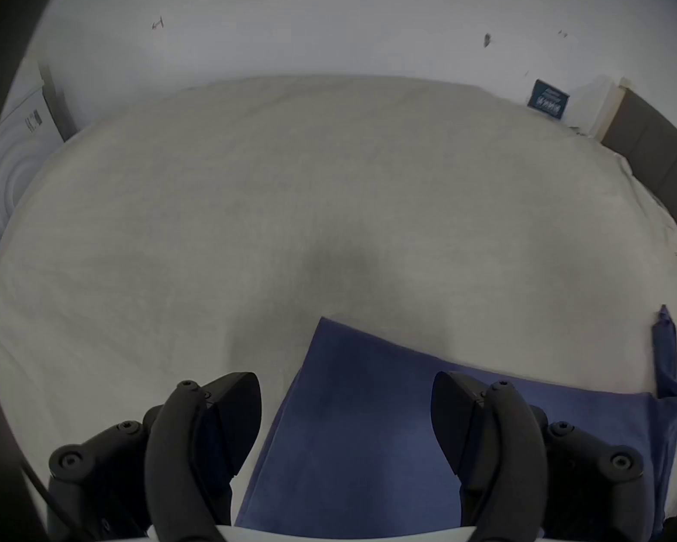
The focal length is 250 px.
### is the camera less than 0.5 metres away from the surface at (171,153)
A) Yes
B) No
A

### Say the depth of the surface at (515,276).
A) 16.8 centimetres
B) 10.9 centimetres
A

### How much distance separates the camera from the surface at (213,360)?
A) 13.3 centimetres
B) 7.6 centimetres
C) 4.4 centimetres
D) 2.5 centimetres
A

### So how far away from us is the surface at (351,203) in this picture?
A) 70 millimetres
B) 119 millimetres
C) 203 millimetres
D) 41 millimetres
C

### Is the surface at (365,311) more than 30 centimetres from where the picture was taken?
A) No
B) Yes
A

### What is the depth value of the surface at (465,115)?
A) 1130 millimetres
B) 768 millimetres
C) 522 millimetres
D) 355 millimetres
D

